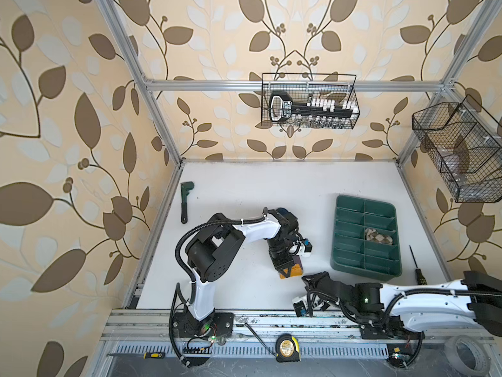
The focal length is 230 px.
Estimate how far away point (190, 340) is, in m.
0.72
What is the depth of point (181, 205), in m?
1.04
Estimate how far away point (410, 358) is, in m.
0.70
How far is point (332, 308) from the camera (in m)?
0.59
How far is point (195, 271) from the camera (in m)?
0.54
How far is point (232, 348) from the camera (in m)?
0.72
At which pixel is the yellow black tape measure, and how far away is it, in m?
(287, 346), 0.687 m
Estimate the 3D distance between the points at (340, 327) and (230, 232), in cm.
52.0
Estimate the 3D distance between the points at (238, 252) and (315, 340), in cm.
43.7
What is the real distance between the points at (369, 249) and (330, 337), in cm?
34.7
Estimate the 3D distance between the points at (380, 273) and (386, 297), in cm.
22.6
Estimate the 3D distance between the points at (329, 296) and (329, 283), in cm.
5.0
